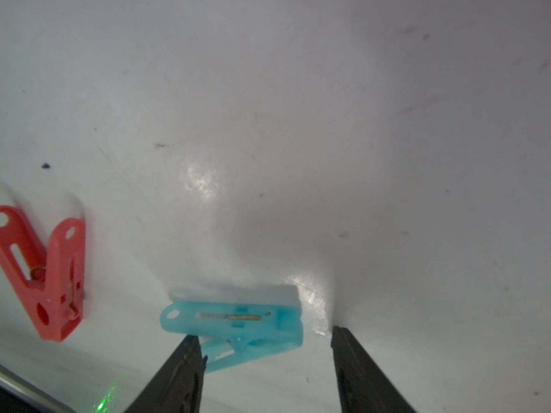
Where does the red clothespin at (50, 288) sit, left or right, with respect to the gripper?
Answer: left
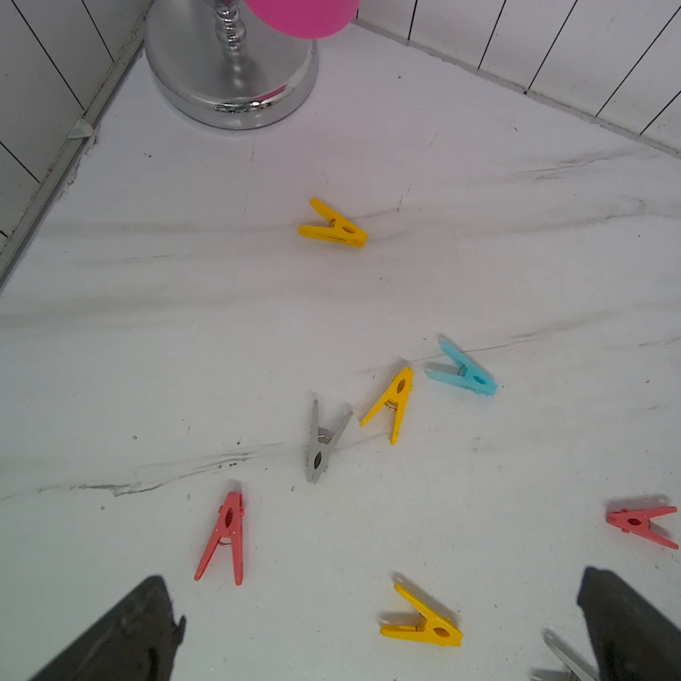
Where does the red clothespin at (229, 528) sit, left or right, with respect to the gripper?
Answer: left
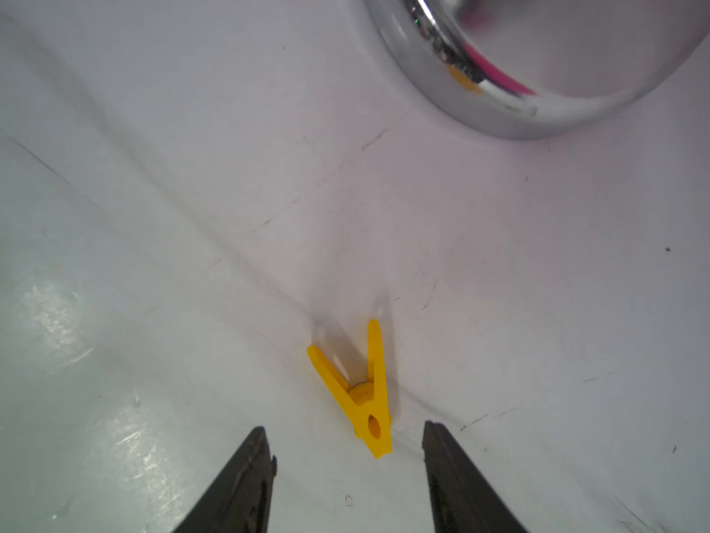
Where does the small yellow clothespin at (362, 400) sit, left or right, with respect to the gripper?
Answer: right
